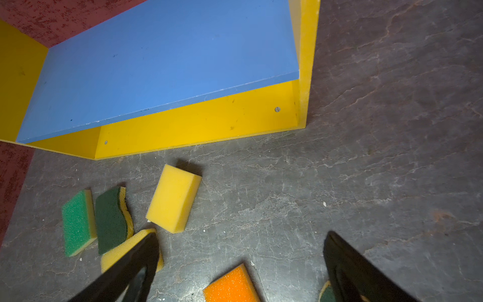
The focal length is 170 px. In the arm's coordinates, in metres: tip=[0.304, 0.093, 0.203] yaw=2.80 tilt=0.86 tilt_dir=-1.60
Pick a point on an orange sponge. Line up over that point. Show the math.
Orange sponge: at (232, 288)
Spot straight below the gripper: (279, 224)
Error right in the image ~ -0.071 m
Error up in the image ~ -0.081 m
Image right, in the arm's axes = (cos(yaw), sin(yaw)) = (cos(2.80), sin(2.80)) = (-0.942, 0.335)
Image up, in the arm's axes = (-sin(yaw), cos(yaw)) = (-0.335, -0.942)
Move = error right * image right + error up * image up = -0.071 * (-0.942, 0.335) + (-0.081) * (-0.335, -0.942) = (0.094, 0.053) m
Target = tip + move = (0.304, 0.093) + (0.094, 0.053) = (0.398, 0.146) m
Distance to move = sqrt(0.094**2 + 0.053**2) = 0.108 m
Already lined up (within 0.02 m)? 0.108 >= 0.02, so no
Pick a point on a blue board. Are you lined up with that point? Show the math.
Blue board: at (176, 53)
Spot straight below the gripper: (279, 224)
Error right in the image ~ -0.103 m
Error up in the image ~ 0.200 m
Image right, in the arm's axes = (cos(yaw), sin(yaw)) = (cos(2.80), sin(2.80)) = (-0.942, 0.335)
Image up, in the arm's axes = (-sin(yaw), cos(yaw)) = (-0.335, -0.942)
Move = error right * image right + error up * image up = -0.103 * (-0.942, 0.335) + 0.200 * (-0.335, -0.942) = (0.030, -0.223) m
Target = tip + move = (0.304, 0.093) + (0.030, -0.223) = (0.334, -0.130) m
Distance to move = sqrt(0.030**2 + (-0.223)**2) = 0.225 m
Lined up (within 0.02 m)? 0.225 >= 0.02, so no
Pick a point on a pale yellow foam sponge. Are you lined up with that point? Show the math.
Pale yellow foam sponge: at (171, 202)
Spot straight below the gripper: (279, 224)
Error right in the image ~ -0.181 m
Error up in the image ~ 0.029 m
Image right, in the arm's axes = (cos(yaw), sin(yaw)) = (cos(2.80), sin(2.80)) = (-0.942, 0.335)
Image up, in the arm's axes = (-sin(yaw), cos(yaw)) = (-0.335, -0.942)
Move = error right * image right + error up * image up = -0.181 * (-0.942, 0.335) + 0.029 * (-0.335, -0.942) = (0.161, -0.088) m
Target = tip + move = (0.304, 0.093) + (0.161, -0.088) = (0.465, 0.005) m
Distance to move = sqrt(0.161**2 + (-0.088)**2) = 0.183 m
Lined up (within 0.02 m)? 0.183 >= 0.02, so no
